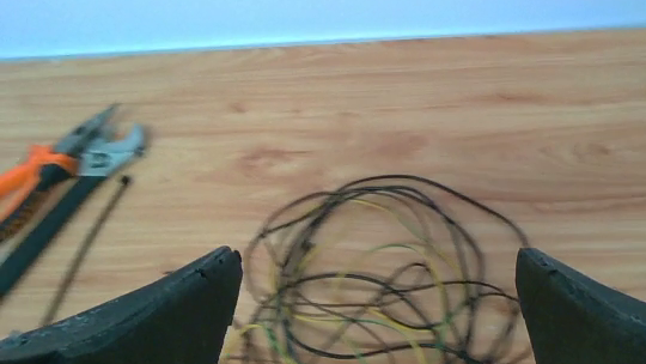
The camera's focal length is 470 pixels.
Q: Sideways, where's the orange pliers near (x=49, y=167) compared to the fingertips?
A: left: 10.5 inches
Q: Would a 13 inches advance of the TCP along its approach vector fall short of the orange pliers near (x=49, y=167)? True or false?
A: false
